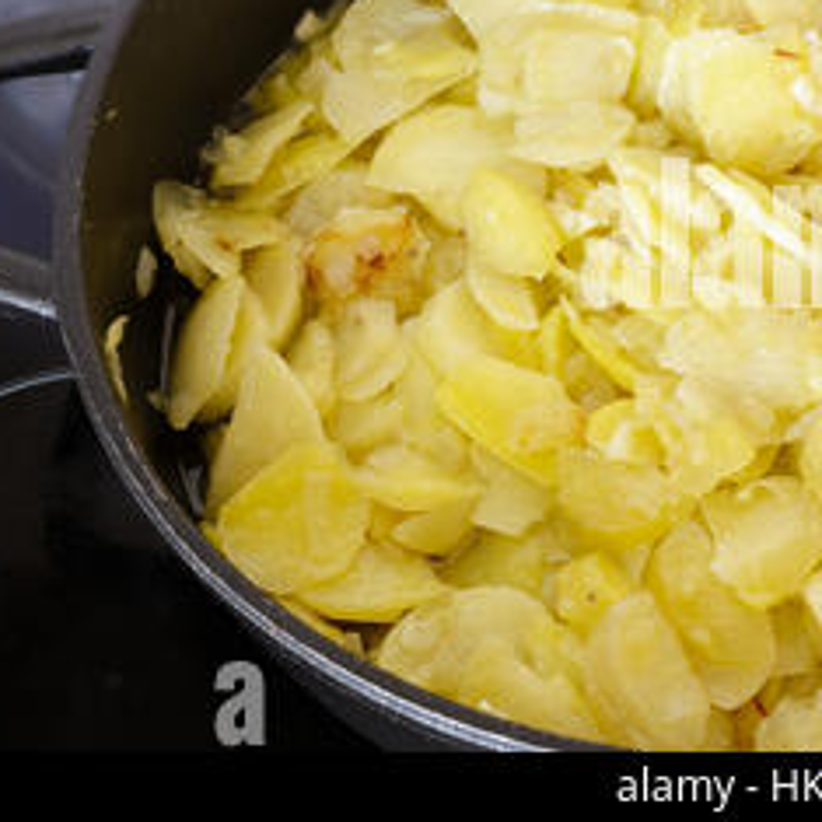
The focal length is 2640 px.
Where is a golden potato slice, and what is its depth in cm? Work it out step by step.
Location: (711, 617)
Edge pixels: (666, 536), (753, 694)
Apparent size = sqrt((753 - 666)^2 + (694 - 536)^2) = 180 px
True size: about 3.5 cm
Distance = focal length * true size / apparent size = 2640 * 3.5 / 180 = 51.3 cm
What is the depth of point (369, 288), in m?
0.561
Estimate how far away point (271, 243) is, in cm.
56.4
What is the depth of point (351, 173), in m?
0.577
